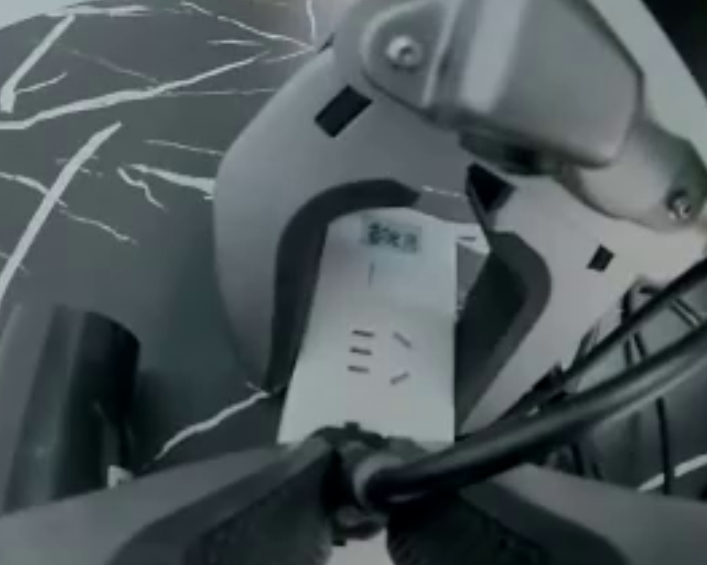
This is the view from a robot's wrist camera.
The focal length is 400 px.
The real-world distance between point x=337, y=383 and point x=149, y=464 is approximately 7 centimetres.
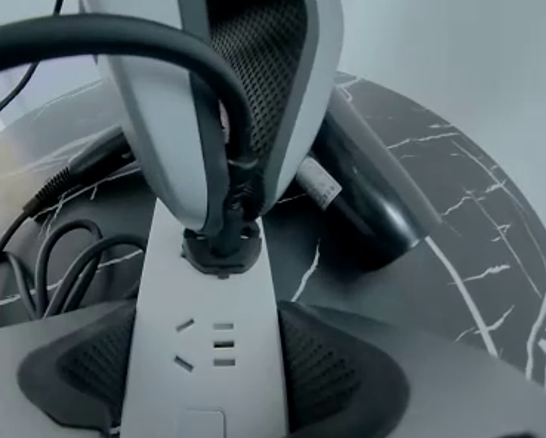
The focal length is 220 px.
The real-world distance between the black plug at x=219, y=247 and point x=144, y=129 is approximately 4 centimetres.
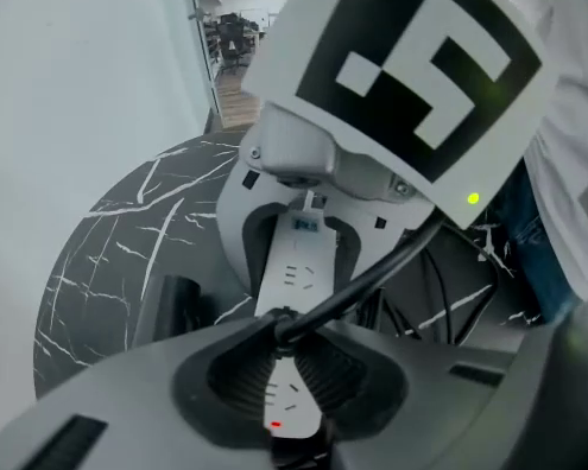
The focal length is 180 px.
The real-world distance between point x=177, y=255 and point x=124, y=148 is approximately 57 centimetres.
